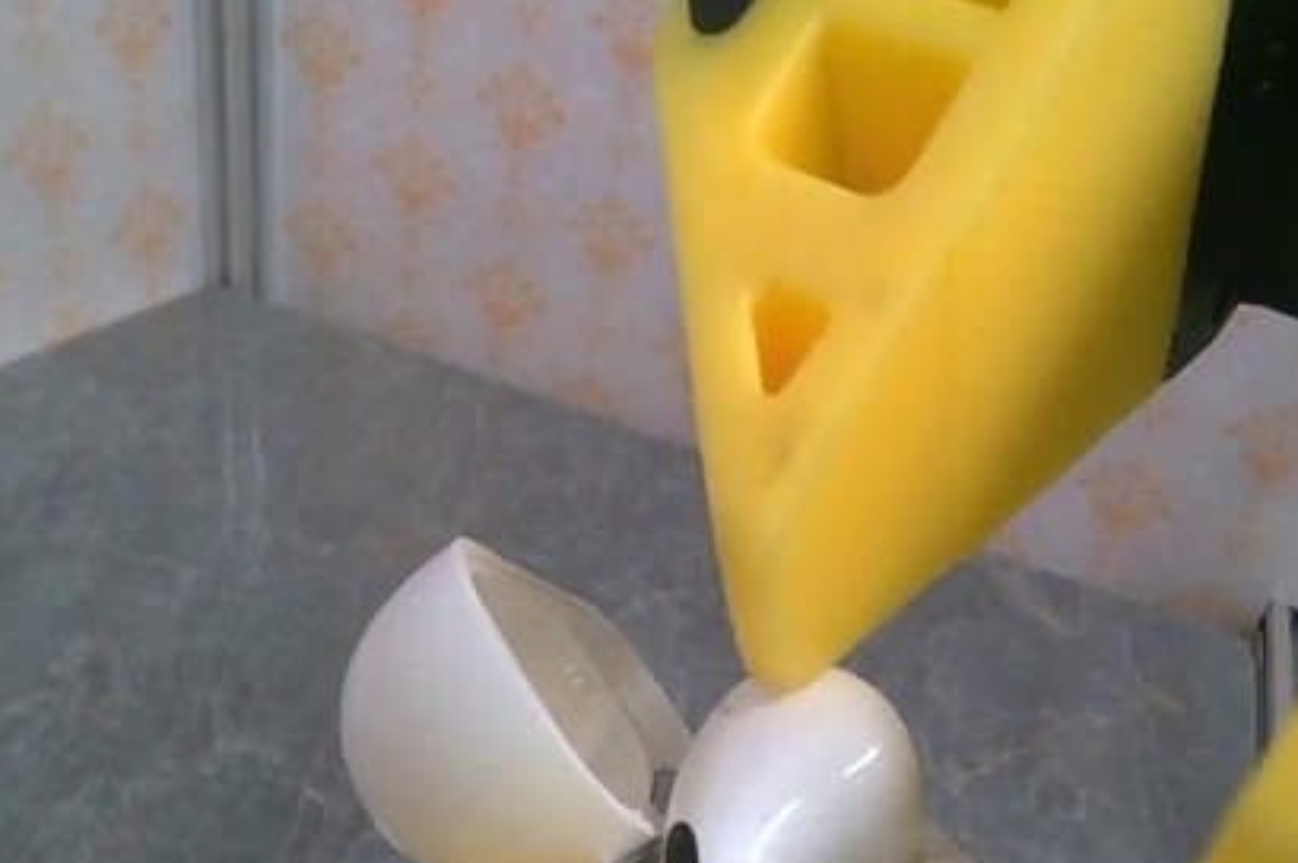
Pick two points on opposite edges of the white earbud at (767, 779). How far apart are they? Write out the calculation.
Actual size ≈ 1.4 cm
Opposite edges: (678, 787), (918, 767)
Apparent size = √((918 − 678)² + (787 − 767)²) = 241 px
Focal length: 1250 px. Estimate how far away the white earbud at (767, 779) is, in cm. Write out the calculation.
Distance = focal length × actual size / apparent size = 1250 × 1.4 / 241 = 7.3 cm
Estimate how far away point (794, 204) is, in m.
0.069
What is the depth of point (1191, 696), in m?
0.654
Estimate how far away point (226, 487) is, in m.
0.634
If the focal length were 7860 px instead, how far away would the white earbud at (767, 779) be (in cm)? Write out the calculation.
Distance = focal length × actual size / apparent size = 7860 × 1.4 / 241 = 45.7 cm
